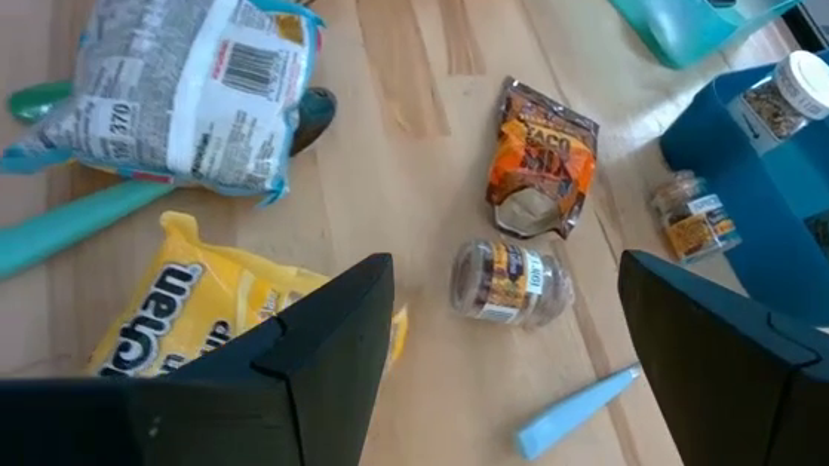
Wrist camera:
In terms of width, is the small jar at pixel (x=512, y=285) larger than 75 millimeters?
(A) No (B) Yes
(A)
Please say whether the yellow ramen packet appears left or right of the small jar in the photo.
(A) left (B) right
(A)
